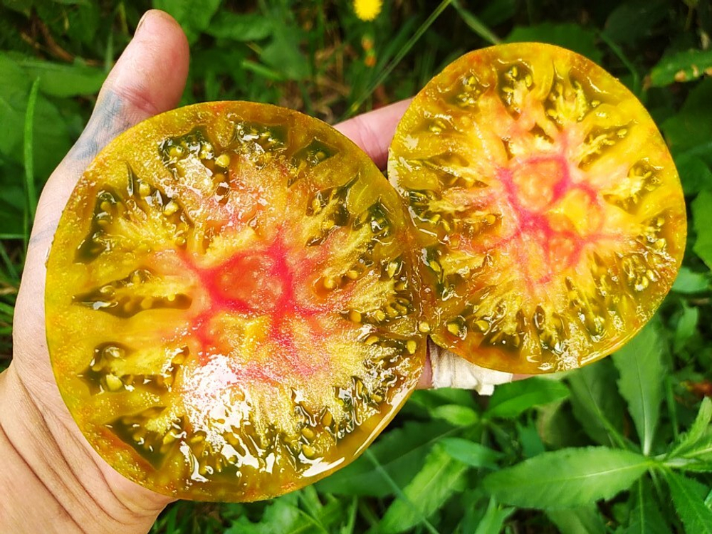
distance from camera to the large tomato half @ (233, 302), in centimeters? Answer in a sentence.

The camera is separated from the large tomato half @ (233, 302) by 28.4 centimeters.

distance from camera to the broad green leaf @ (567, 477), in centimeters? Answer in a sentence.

The camera is separated from the broad green leaf @ (567, 477) by 31.7 centimeters.

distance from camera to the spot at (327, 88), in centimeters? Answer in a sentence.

The camera is separated from the spot at (327, 88) by 42.5 centimeters.

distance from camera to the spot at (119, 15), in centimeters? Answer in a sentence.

The camera is separated from the spot at (119, 15) by 39.3 centimeters.

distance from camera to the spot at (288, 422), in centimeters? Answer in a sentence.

The camera is separated from the spot at (288, 422) by 28.5 centimeters.

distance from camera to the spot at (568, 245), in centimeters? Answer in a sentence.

The camera is separated from the spot at (568, 245) by 30.1 centimeters.

